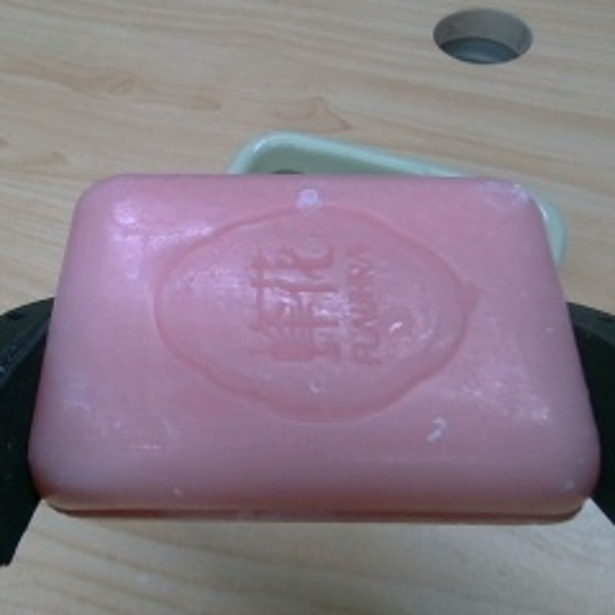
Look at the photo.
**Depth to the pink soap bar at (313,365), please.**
about 7.4 centimeters

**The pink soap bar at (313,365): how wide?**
about 5.0 centimeters

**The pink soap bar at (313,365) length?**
about 7.3 centimeters

